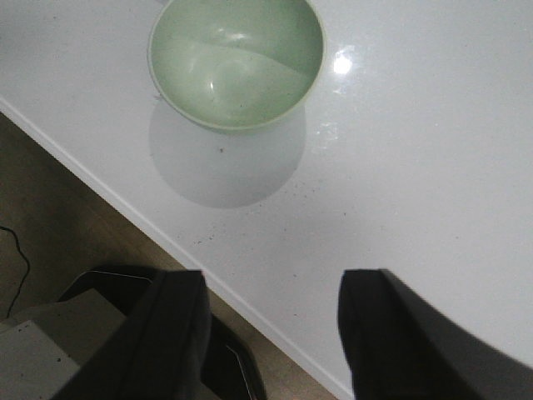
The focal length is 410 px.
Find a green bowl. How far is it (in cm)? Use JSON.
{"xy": [234, 62], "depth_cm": 38.0}
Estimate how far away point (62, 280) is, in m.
1.08
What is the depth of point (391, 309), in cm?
9.4
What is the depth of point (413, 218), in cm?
34.0
